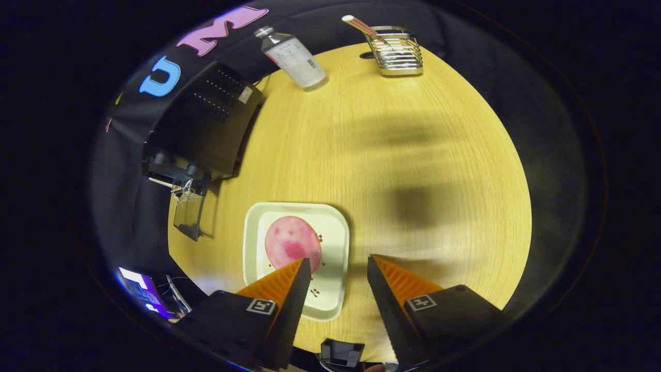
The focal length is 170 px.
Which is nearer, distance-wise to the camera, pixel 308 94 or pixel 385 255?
pixel 385 255

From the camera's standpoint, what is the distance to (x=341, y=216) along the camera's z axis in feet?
0.559

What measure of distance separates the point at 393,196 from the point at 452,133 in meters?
0.113

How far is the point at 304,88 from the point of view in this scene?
0.846 ft

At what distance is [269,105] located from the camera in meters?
0.318

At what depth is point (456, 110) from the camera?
5.82 inches

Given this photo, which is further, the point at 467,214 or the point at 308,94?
the point at 308,94

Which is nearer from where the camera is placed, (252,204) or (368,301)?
(368,301)

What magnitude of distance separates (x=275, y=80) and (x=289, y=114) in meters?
0.255

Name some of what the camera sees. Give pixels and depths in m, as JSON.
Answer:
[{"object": "open-doored toaster oven", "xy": [206, 121], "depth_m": 0.198}, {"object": "desk", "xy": [413, 155], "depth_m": 0.163}, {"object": "pale plate", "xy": [335, 289], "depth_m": 0.159}]

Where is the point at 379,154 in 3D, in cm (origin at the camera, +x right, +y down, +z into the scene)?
(4.9, -5.0, 18.0)

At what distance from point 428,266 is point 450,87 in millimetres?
272

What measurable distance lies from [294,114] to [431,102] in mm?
220

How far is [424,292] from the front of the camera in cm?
7.5

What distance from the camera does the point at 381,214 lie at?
0.164 meters

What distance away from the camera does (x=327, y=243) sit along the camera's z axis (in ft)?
0.584

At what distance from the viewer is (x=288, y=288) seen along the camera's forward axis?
0.091 metres

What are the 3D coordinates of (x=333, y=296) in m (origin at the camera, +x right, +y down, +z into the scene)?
(-0.003, 0.134, 0.157)
